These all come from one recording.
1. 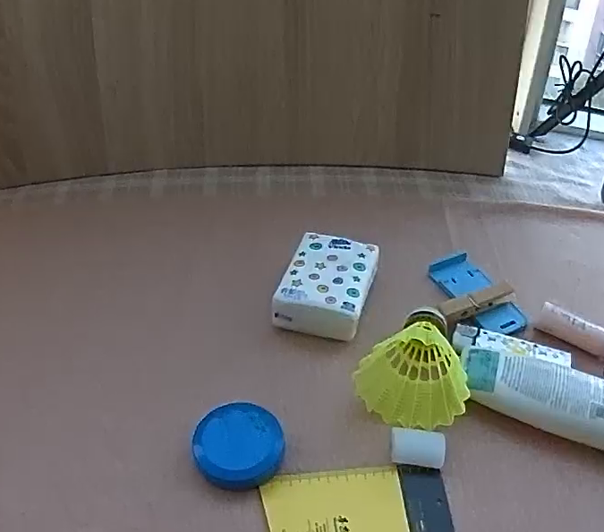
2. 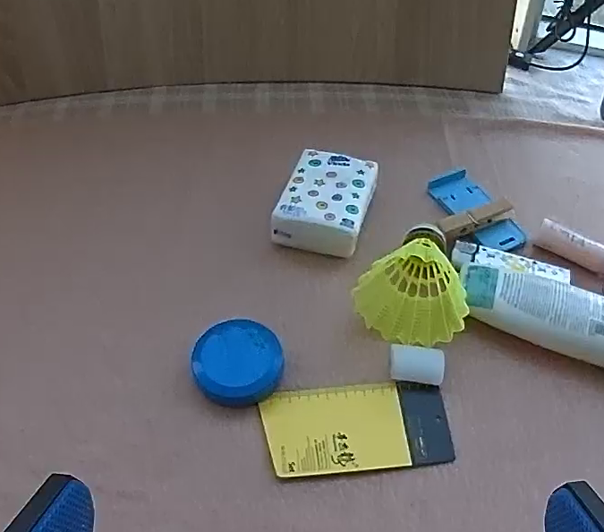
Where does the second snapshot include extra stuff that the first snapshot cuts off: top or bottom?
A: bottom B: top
A
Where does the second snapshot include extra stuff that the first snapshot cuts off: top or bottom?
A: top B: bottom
B
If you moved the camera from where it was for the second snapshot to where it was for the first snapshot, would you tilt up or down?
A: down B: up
B
